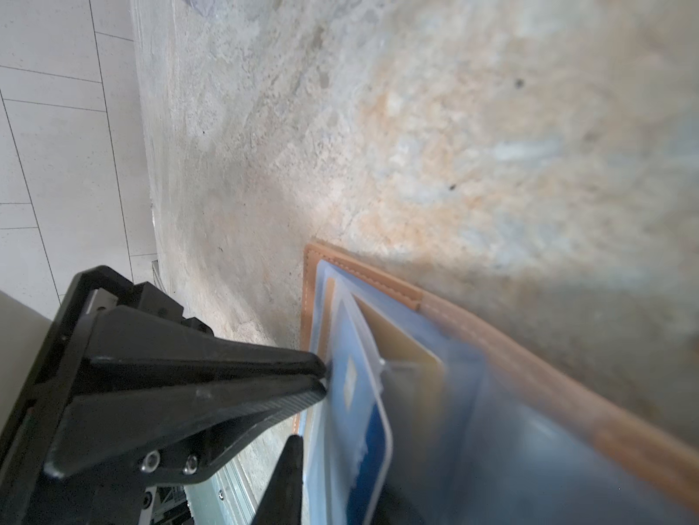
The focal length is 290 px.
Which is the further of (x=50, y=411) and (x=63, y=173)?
(x=63, y=173)

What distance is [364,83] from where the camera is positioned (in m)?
0.093

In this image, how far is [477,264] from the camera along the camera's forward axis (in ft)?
0.241

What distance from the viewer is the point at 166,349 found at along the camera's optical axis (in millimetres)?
91

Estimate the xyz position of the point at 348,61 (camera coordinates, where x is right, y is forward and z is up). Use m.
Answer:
(-0.001, 0.097, 0.059)

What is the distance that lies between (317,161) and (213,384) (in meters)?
0.083

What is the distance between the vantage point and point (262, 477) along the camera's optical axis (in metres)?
0.210

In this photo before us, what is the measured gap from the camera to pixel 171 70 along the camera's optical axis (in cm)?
25.9

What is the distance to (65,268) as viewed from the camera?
47.4cm

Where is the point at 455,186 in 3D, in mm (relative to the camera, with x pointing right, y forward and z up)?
(25, 76, 17)

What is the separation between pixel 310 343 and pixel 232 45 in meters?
0.153

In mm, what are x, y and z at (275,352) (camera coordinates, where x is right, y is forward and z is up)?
(-25, 96, -29)

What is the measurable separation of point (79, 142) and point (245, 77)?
48.7 cm

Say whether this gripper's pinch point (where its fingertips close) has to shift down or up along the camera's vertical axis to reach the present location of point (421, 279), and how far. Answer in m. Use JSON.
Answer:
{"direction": "up", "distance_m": 0.052}

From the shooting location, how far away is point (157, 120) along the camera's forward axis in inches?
13.25

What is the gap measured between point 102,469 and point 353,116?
0.125 meters

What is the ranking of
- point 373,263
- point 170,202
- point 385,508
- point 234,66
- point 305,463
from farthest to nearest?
point 170,202 → point 234,66 → point 305,463 → point 373,263 → point 385,508

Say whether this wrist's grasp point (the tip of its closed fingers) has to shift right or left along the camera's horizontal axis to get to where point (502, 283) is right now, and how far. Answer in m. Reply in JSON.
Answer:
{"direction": "right", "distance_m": 0.046}

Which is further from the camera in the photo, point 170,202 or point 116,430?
point 170,202

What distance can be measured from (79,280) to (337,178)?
0.381 feet

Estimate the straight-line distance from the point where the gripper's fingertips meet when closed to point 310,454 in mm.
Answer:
32

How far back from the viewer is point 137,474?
0.088 m

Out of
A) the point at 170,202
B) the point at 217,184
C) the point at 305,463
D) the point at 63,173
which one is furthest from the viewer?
the point at 63,173

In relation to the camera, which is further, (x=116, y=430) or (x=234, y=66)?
(x=234, y=66)

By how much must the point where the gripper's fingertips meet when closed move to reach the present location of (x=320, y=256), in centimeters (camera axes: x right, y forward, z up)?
(0.0, 3.0, 5.9)

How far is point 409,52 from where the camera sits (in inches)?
3.19
